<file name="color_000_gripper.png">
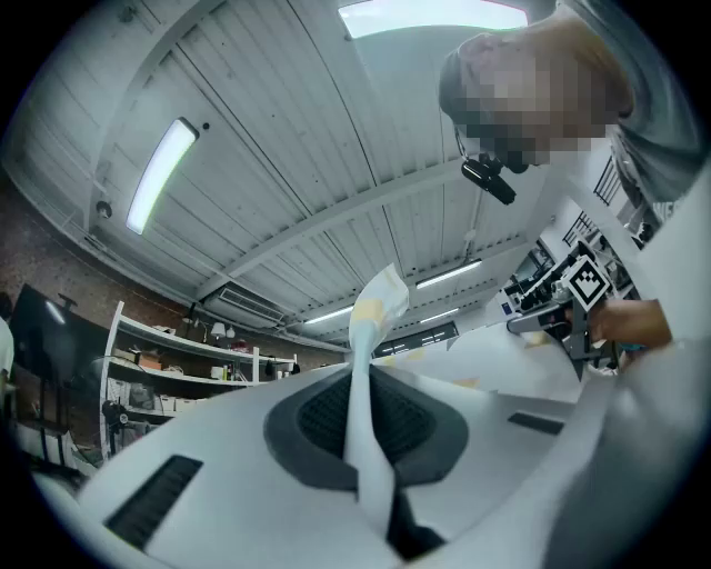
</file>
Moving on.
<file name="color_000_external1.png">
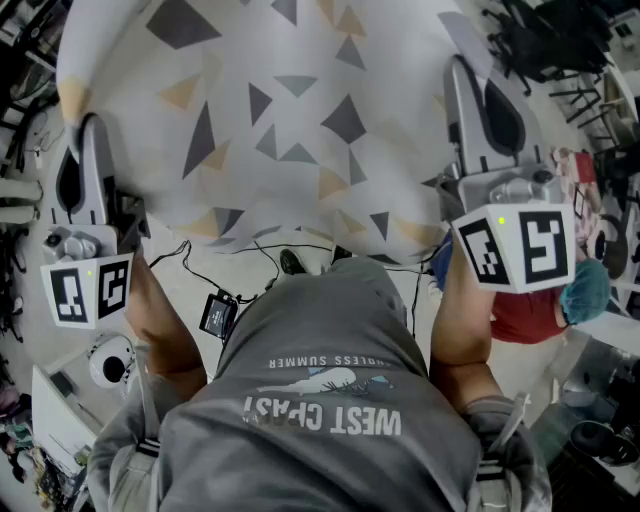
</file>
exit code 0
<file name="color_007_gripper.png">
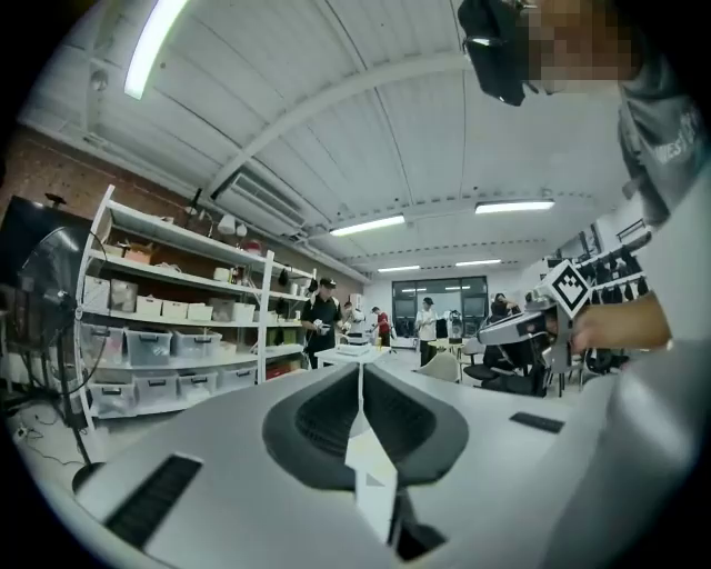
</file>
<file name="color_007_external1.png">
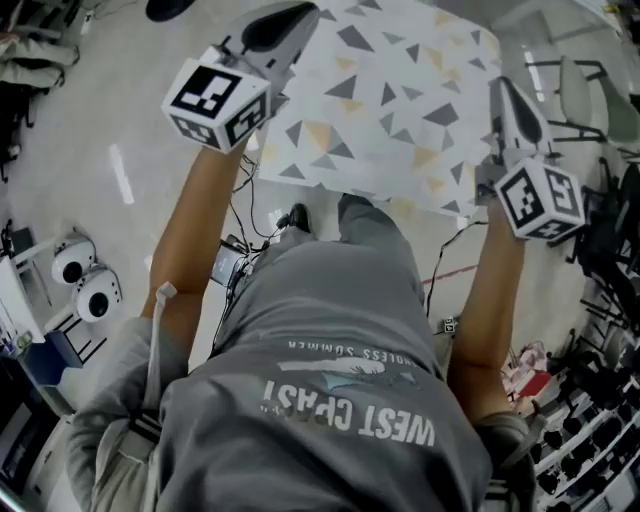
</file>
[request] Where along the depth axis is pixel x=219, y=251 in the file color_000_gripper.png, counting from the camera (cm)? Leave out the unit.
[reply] 178
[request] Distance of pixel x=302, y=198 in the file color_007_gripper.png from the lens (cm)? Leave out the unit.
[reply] 222
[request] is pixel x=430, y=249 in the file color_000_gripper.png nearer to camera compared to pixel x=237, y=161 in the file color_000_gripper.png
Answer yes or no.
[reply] no
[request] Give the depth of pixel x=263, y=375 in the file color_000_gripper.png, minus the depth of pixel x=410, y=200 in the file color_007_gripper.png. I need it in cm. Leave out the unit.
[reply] 37
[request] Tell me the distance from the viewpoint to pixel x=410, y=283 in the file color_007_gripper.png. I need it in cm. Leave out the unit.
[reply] 604
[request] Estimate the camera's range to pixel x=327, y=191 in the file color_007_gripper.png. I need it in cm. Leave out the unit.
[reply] 228
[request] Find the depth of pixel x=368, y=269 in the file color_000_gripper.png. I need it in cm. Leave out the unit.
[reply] 279
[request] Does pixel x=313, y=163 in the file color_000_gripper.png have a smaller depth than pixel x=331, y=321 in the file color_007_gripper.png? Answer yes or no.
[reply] yes
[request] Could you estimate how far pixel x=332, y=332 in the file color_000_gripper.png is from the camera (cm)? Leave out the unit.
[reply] 531
